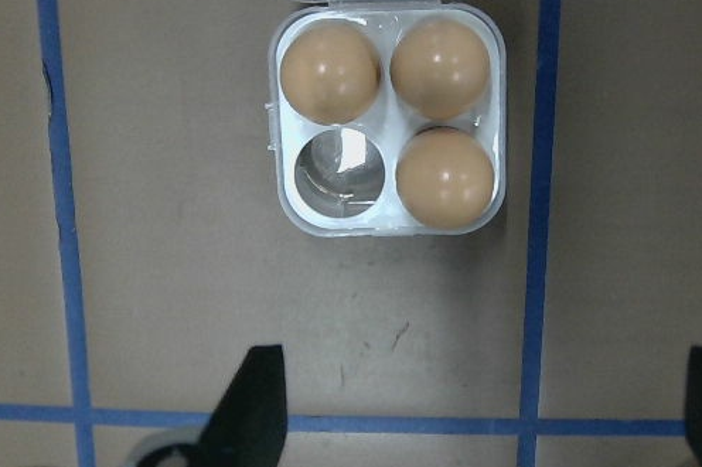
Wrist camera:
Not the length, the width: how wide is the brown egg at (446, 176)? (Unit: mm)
40 mm.

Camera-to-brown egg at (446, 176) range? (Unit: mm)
268 mm.

